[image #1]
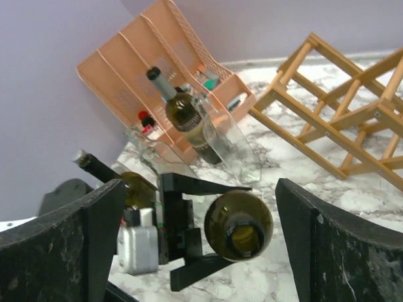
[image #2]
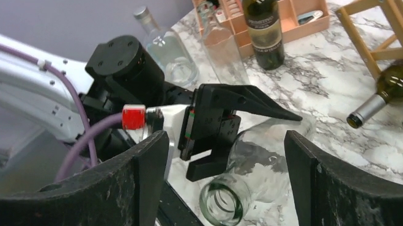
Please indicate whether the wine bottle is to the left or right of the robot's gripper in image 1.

Left

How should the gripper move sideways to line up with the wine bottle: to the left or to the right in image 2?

Right

